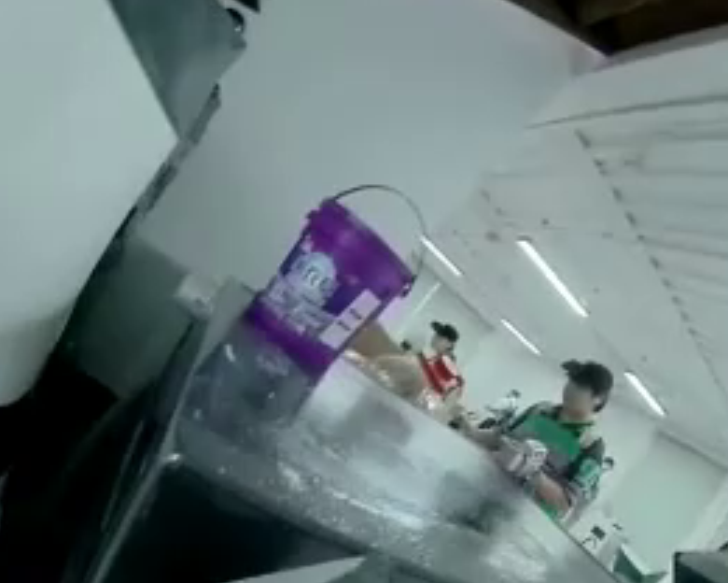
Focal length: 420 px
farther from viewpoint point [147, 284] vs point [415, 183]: point [415, 183]
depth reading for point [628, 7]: 125 centimetres
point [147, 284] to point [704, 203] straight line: 264 centimetres
